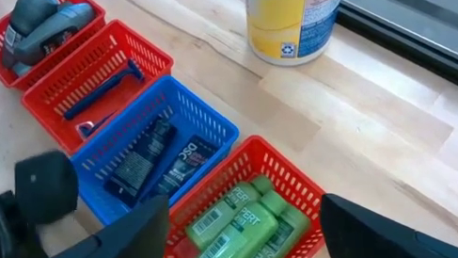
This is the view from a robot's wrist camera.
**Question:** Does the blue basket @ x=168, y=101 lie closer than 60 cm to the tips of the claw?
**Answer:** Yes

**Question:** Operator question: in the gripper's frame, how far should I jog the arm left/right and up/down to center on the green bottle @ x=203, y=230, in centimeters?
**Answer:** Move 2.9 cm to the left and 11.1 cm down.

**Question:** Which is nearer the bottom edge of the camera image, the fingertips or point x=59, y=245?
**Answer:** Point x=59, y=245 is closer to the bottom edge than the fingertips.

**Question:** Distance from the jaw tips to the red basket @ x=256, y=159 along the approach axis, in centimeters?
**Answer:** Close to 20.0 cm.

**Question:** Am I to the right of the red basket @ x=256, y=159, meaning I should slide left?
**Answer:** No

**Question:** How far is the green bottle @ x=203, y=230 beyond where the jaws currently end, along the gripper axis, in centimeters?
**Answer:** The green bottle @ x=203, y=230: 15.6 cm.

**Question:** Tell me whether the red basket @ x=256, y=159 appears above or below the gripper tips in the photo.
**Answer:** In the photo, the red basket @ x=256, y=159 is above the gripper tips.

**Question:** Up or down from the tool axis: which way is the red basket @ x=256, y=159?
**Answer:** In the gripper frame, pointing straight at the red basket @ x=256, y=159 requires the gripper to move down.

